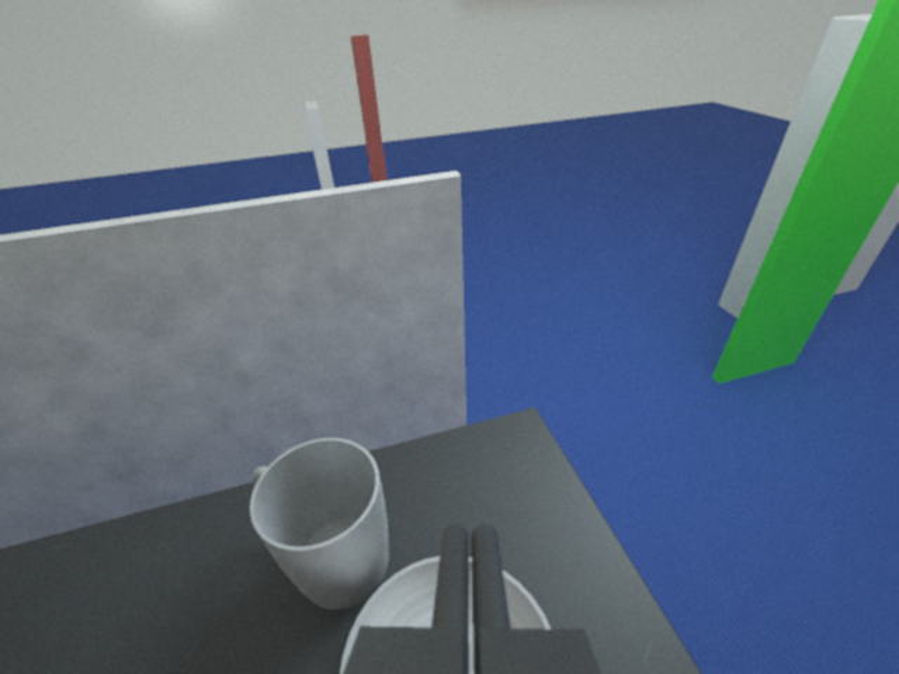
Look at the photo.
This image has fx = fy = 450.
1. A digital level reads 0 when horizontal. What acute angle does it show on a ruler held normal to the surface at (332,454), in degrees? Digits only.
1
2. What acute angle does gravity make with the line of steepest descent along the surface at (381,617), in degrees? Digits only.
42
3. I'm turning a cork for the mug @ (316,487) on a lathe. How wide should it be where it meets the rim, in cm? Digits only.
8
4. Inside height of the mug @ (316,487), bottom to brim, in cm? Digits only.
10
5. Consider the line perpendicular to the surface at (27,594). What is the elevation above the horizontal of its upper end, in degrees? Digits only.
90
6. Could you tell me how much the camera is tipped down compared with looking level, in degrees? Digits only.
38
